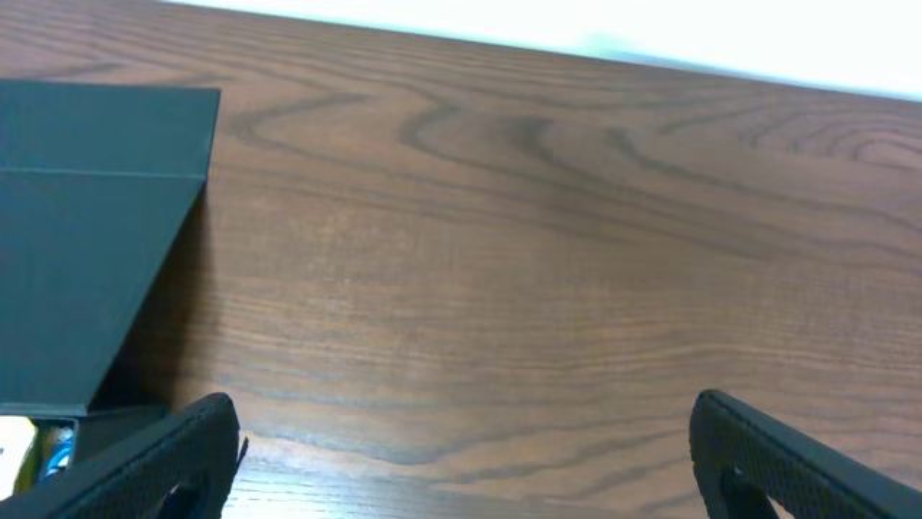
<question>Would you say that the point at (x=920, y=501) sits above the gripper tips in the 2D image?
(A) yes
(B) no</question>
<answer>B</answer>
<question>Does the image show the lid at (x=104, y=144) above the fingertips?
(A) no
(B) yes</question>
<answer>B</answer>
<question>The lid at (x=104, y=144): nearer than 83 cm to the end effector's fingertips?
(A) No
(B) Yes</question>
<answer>B</answer>
